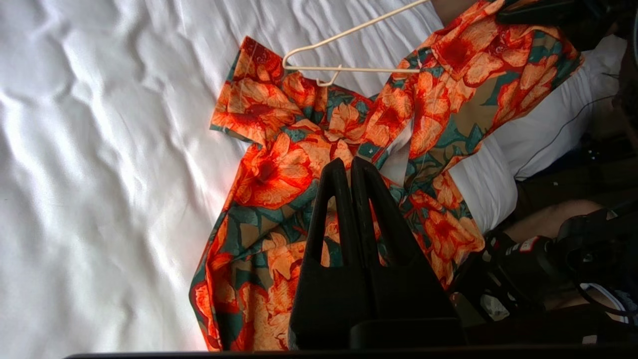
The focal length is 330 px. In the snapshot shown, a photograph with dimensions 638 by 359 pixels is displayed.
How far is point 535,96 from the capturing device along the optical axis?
40.1 centimetres

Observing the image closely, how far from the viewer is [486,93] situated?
1.237 feet

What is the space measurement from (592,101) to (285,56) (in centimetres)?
135.2

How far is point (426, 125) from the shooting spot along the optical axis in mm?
389

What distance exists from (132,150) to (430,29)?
68.5cm

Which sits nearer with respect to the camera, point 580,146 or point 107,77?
point 107,77

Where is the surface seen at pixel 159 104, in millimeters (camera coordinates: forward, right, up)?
(337, -169, 85)

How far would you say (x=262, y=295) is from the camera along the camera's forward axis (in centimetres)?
33.2

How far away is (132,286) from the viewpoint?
0.27m

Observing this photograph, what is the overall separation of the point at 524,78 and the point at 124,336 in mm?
481

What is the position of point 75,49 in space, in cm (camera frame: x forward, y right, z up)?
(30.5, -23.5, 13.0)

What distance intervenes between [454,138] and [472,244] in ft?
0.76

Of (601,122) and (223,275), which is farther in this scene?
(601,122)

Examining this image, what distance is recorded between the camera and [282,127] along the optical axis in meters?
0.35

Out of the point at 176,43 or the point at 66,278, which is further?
the point at 176,43

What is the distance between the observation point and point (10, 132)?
0.26m

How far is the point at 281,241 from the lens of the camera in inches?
14.18
